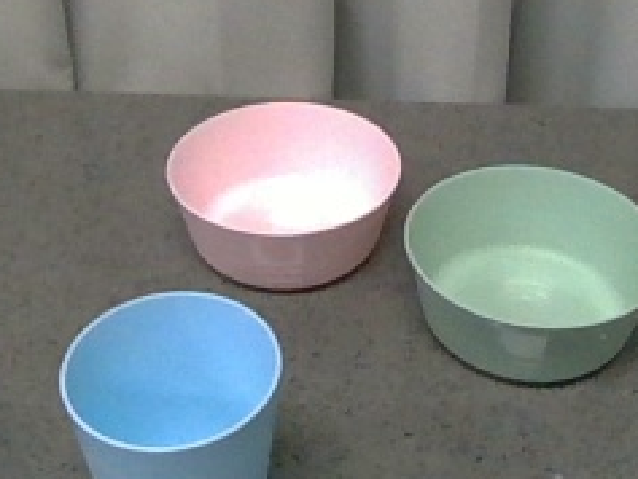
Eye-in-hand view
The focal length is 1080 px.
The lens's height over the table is 34.9 centimetres.
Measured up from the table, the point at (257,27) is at 5.2 centimetres.
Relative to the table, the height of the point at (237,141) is 3.3 centimetres.
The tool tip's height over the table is 28.0 centimetres.
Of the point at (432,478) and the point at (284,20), the point at (284,20) is higher.
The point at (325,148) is 2.7 centimetres above the table.
